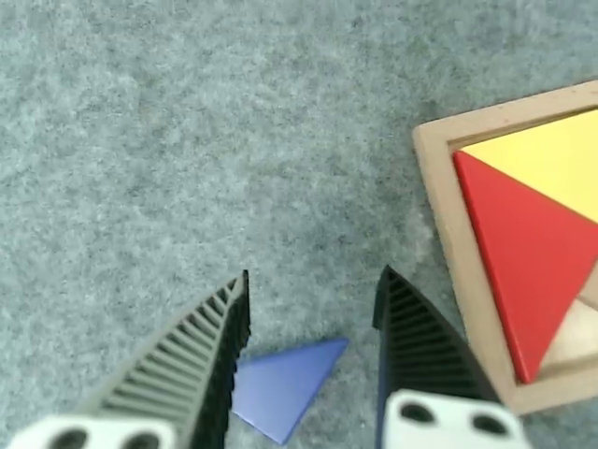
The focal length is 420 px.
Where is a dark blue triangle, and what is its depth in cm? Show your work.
Pixel: (280, 383)
Opposite edges: (257, 357), (316, 394)
Size in the image = sqrt((316 - 257)^2 + (394 - 357)^2) = 70 px
Physical size: about 2.7 cm
Distance = focal length * physical size / size in the image = 420 * 2.7 / 70 = 16.2 cm
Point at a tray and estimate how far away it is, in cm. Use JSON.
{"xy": [437, 178], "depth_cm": 17.6}
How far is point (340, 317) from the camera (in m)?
0.179
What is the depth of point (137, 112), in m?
0.191
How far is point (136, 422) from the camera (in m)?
0.073
